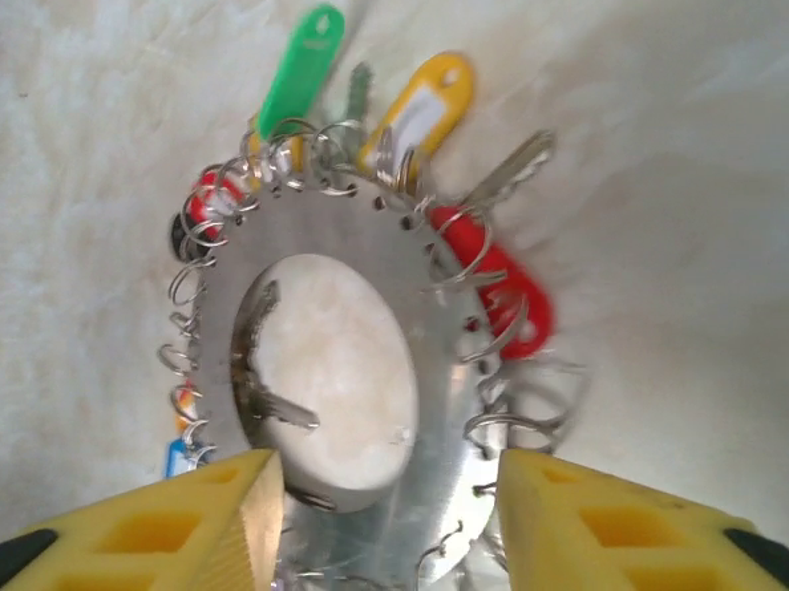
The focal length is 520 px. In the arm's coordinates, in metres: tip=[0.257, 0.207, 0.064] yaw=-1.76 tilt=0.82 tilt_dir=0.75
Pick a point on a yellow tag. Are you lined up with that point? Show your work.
Yellow tag: at (436, 96)
Where the gripper would land if lowered straight down: (531, 412)
Offset right in the image ≈ -0.028 m
Offset up in the image ≈ 0.087 m
Image right, in the arm's axes = (cos(yaw), sin(yaw)) = (cos(-1.76), sin(-1.76)) = (-0.188, -0.982)
Image up, in the arm's axes = (-sin(yaw), cos(yaw)) = (0.982, -0.188)
Move = offset right × image right + offset up × image up = -0.028 × (-0.188, -0.982) + 0.087 × (0.982, -0.188) = (0.091, 0.011) m
Goal = tip + move = (0.257, 0.207) + (0.091, 0.011) = (0.348, 0.218) m
Length of the move = √(0.091² + 0.011²) = 0.092 m
Lined up (within 0.02 m)? 0.092 ≥ 0.02, so no
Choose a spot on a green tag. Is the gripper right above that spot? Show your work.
Green tag: at (315, 40)
Where the gripper would land if lowered straight down: (531, 412)
Offset right in the image ≈ -0.067 m
Offset up in the image ≈ 0.111 m
Image right, in the arm's axes = (cos(yaw), sin(yaw)) = (cos(-1.76), sin(-1.76)) = (-0.188, -0.982)
Image up, in the arm's axes = (-sin(yaw), cos(yaw)) = (0.982, -0.188)
Move = offset right × image right + offset up × image up = -0.067 × (-0.188, -0.982) + 0.111 × (0.982, -0.188) = (0.122, 0.045) m
Goal = tip + move = (0.257, 0.207) + (0.122, 0.045) = (0.379, 0.252) m
Length of the move = √(0.122² + 0.045²) = 0.130 m
Lined up (within 0.02 m)? 0.130 ≥ 0.02, so no
